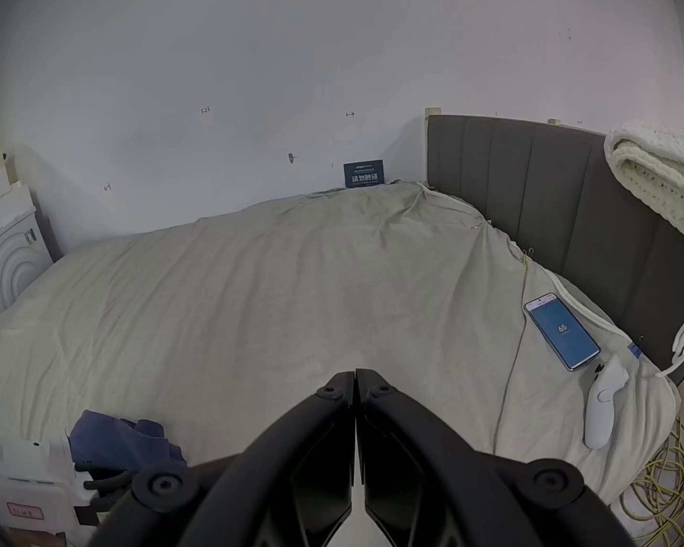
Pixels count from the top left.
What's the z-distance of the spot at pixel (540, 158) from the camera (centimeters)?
I'd say 42.2 centimeters.
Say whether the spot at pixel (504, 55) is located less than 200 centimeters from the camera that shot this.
Yes.
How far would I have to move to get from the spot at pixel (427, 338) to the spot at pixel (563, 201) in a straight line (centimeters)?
They're about 37.0 centimeters apart.
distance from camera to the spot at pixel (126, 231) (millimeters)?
Looks like 1127 millimeters.
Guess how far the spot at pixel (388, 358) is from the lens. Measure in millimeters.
Around 385 millimeters.
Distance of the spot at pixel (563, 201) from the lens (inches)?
15.2 inches from the camera.
